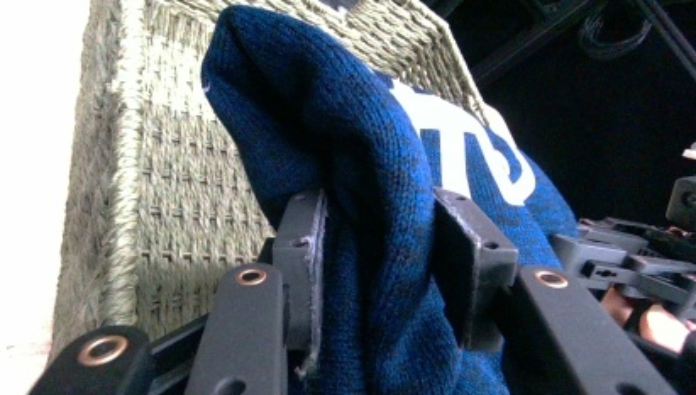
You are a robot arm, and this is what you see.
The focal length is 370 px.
Operator: How far would I have to move to get from the spot at (249, 219) to the spot at (55, 134) in a straight line, in meters?
Robot: 0.115 m
Operator: closer one? the spot at (236, 27) / the spot at (249, 219)
Robot: The spot at (236, 27)
Operator: Depth ordering question: the spot at (624, 187) in front of the spot at (55, 134) relative to the camera?
Robot: No
Operator: what is distance of the spot at (281, 41) to the camera
Give it in meters.
Robot: 0.089 m
Operator: what depth is the spot at (486, 46) at
Give it in meters.
Robot: 1.649 m
Operator: Work out how far the spot at (573, 70) is from the camera's viewpoint. Give it in meters.
Robot: 1.526 m
